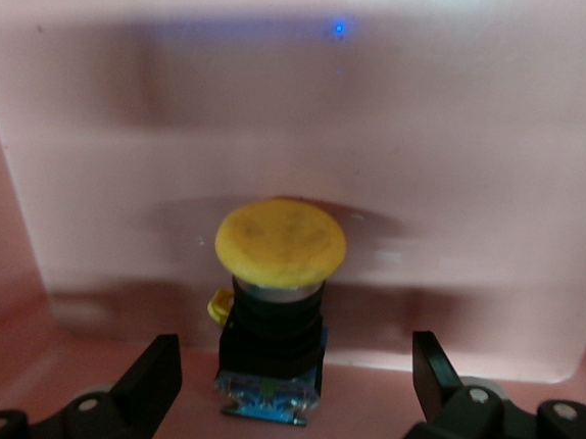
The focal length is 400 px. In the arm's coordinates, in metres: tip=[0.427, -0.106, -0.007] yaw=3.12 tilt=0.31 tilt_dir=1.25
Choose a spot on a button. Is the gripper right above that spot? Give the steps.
Button: at (291, 379)
Going straight down, the gripper lands at: (297, 339)
Gap right in the image: about 0.003 m
Gap up in the image: about 0.011 m (measured in the arm's xy plane; from this camera angle, the point appears below the landing spot)
Image right, in the arm's axes = (cos(yaw), sin(yaw)) = (cos(3.12), sin(3.12)) = (-1.000, 0.022)
Image up, in the arm's axes = (-sin(yaw), cos(yaw)) = (-0.022, -1.000)
Move = gap right * image right + gap up * image up = 0.003 * (-1.000, 0.022) + 0.011 * (-0.022, -1.000) = (-0.003, -0.011) m
Target = tip + move = (0.427, -0.106) + (-0.003, -0.011) = (0.424, -0.117) m
Distance to move = sqrt((-0.003)^2 + (-0.011)^2) = 0.011 m
Lined up (within 0.02 m)? 0.011 < 0.02, so yes
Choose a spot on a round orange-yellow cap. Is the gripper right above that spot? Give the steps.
Round orange-yellow cap: at (281, 243)
Going straight down, the gripper lands at: (297, 339)
Gap right in the image: about 0.001 m
Gap up in the image: about 0.060 m
Image right, in the arm's axes = (cos(yaw), sin(yaw)) = (cos(3.12), sin(3.12)) = (-1.000, 0.022)
Image up, in the arm's axes = (-sin(yaw), cos(yaw)) = (-0.022, -1.000)
Move = gap right * image right + gap up * image up = 0.001 * (-1.000, 0.022) + 0.060 * (-0.022, -1.000) = (-0.002, -0.060) m
Target = tip + move = (0.427, -0.106) + (-0.002, -0.060) = (0.425, -0.166) m
Distance to move = sqrt((-0.002)^2 + (-0.060)^2) = 0.060 m
Lined up (within 0.02 m)? 0.060 >= 0.02, so no
